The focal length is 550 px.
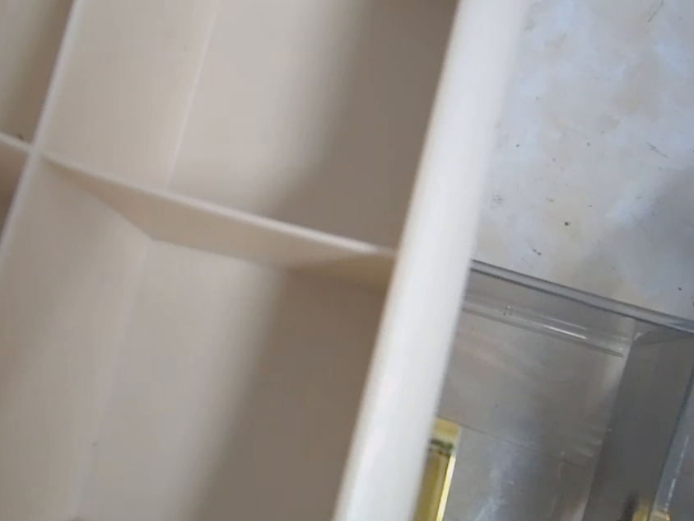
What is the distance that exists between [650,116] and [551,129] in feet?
0.15

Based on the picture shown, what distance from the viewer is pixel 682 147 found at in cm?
32.7

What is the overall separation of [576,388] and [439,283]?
258 mm

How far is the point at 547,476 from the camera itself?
29.8 cm

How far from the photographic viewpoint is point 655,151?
32.7 cm

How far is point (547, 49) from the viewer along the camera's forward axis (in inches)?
13.42

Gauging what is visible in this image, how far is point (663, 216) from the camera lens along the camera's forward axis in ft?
1.05

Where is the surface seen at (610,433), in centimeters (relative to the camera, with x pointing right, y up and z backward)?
(12.1, -7.9, -30.0)

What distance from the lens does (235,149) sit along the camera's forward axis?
0.343 ft

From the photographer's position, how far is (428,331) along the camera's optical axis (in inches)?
2.89

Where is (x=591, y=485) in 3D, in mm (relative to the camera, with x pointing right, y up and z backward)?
(113, -103, -297)

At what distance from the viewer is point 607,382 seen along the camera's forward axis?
30.6 cm

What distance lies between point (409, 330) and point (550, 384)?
256 millimetres

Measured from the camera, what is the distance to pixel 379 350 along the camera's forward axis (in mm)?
72

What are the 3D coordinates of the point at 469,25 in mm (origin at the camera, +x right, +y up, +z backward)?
(14, 28, -79)

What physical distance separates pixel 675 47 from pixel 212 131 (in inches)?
12.11
